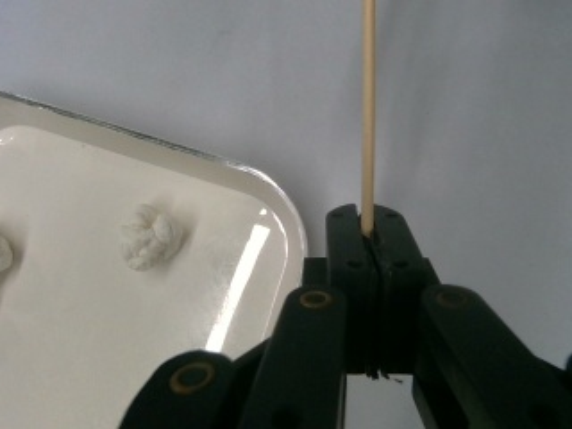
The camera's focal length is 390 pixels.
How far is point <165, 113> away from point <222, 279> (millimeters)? 69
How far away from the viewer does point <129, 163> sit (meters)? 0.155
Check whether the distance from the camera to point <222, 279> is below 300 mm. yes
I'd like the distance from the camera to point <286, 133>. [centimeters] 14.9
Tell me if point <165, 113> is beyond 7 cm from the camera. yes
